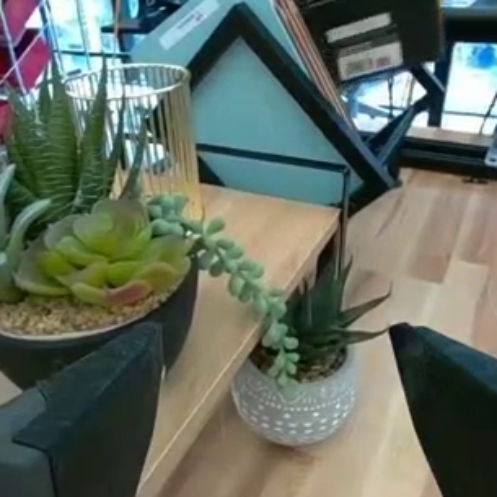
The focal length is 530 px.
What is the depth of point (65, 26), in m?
3.484
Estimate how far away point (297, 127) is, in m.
0.449
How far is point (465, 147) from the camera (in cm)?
79.4
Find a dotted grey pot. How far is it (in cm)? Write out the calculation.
Location: (294, 417)
Opposite edges: (236, 407), (354, 394)
Size in the image = sqrt((354 - 236)**2 + (407 - 394)**2) = 119 px
Actual size ~ 8.8 cm
Distance = focal length * actual size / size in the image = 530 * 8.8 / 119 = 39.2 cm
